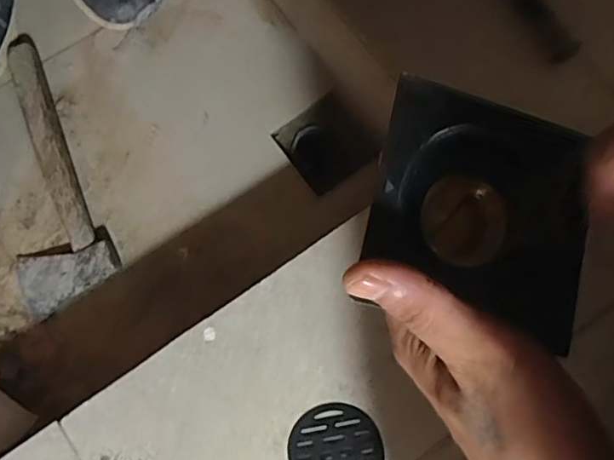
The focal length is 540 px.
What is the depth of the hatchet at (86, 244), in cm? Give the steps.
Opposite edges: (8, 50), (101, 283)
True size ≈ 28.6 cm
Size in the image = √((101 − 8)² + (283 − 50)²) = 251 px
Distance = focal length × true size / size in the image = 540 × 28.6 / 251 = 61.5 cm
